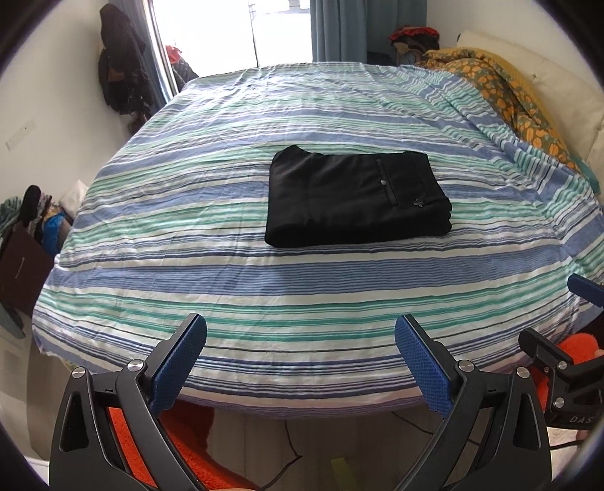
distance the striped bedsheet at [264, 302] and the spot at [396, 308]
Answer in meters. About 0.179m, straight-line.
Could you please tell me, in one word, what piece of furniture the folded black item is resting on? Bed
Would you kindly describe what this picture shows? A folded black cloth item lies on a bed with a blue, green and white striped sheet, with two gripper fingers in the foreground and a bright window behind.
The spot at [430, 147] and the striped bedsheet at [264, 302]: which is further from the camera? That's the spot at [430, 147].
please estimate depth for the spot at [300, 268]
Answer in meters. About 0.337m.
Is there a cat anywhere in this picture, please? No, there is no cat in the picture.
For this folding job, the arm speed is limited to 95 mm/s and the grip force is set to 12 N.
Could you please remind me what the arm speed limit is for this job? It is 95 mm/s.
